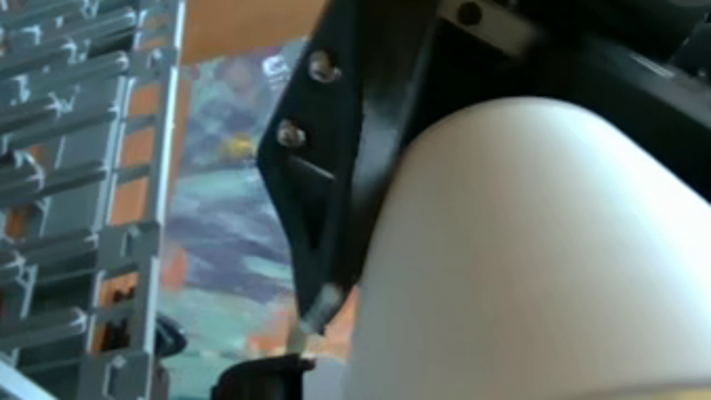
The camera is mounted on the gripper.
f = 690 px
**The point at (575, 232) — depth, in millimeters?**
89 mm

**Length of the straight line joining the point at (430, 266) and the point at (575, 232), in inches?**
0.8 in

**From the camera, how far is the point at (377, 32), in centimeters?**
14.1 cm

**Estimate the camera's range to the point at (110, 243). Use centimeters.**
42.0 cm

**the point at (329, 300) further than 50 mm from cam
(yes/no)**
Yes

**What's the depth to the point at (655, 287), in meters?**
0.078 m

